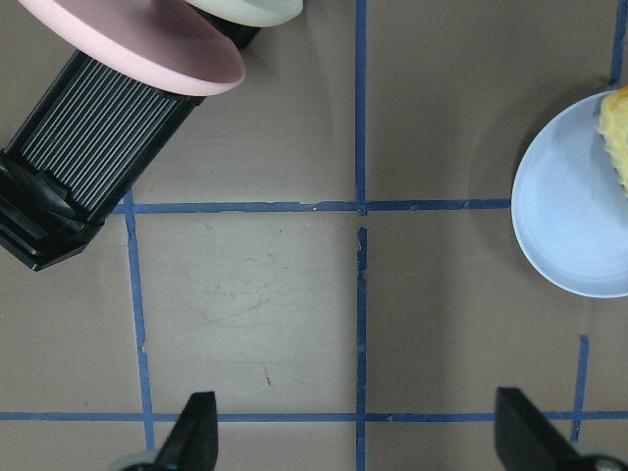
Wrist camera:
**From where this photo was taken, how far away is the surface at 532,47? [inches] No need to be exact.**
17 in

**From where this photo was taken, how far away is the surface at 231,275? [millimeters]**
481 mm

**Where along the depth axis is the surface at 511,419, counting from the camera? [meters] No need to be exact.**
0.13 m

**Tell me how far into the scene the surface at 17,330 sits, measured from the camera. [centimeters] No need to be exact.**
50 cm

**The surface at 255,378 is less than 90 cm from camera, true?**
Yes

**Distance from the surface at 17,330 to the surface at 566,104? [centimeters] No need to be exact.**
62 cm

